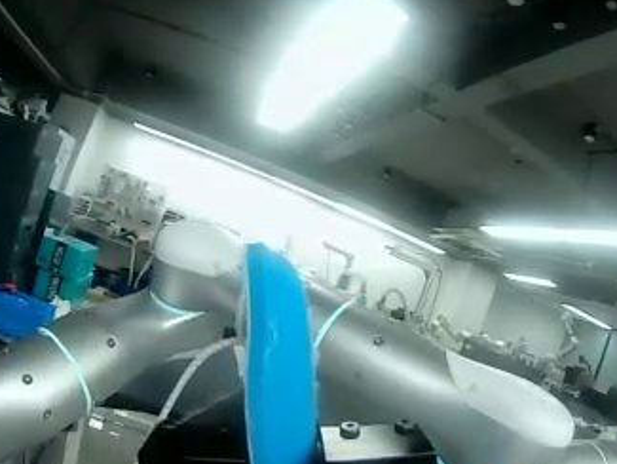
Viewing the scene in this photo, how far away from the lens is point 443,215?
5284 millimetres

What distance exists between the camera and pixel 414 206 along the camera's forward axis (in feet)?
17.244

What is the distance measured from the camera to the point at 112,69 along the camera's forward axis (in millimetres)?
4578

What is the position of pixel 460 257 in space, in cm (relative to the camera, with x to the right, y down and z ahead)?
(213.3, 35.7, 535.0)

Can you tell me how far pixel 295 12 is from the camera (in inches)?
93.00

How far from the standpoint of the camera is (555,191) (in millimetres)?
3378

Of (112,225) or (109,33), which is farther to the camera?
(112,225)

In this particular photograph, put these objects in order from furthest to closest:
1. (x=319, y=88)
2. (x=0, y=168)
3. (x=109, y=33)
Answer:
1. (x=109, y=33)
2. (x=319, y=88)
3. (x=0, y=168)

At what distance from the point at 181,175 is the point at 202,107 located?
0.987 meters

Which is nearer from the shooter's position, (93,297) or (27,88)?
(93,297)

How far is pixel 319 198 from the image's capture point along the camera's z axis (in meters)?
5.407

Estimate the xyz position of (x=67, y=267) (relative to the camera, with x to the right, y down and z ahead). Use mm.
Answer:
(-1098, 159, 1592)

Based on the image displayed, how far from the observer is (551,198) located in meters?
3.554

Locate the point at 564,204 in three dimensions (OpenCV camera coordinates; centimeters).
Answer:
(265.2, -28.9, 354.0)

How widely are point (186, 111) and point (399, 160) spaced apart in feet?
8.923

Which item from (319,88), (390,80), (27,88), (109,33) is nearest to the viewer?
(319,88)

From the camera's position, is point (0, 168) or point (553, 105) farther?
point (553, 105)

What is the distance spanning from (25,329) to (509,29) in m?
2.649

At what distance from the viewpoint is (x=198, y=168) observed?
5272mm

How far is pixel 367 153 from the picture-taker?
14.994ft

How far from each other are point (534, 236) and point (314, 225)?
302.0 cm

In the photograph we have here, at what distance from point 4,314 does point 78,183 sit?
4.471 metres

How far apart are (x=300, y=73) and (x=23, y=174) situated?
1791 mm
